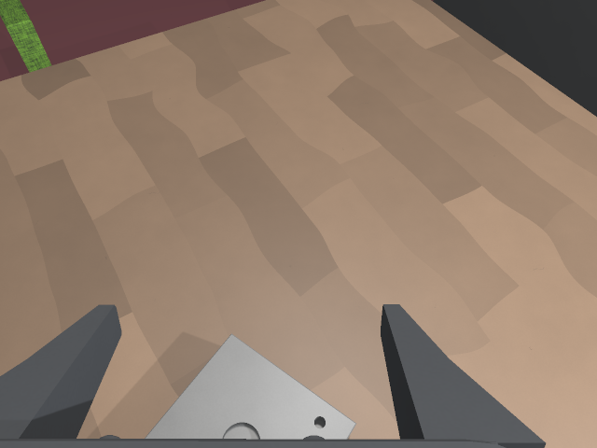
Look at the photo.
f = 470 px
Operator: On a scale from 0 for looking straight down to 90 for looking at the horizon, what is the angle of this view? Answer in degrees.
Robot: 35°
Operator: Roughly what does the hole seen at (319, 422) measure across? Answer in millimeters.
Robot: 6 mm
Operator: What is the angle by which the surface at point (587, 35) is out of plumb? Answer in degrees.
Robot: 0°
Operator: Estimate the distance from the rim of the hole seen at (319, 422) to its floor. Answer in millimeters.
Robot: 8 mm
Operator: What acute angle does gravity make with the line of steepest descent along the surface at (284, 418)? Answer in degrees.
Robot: 90°
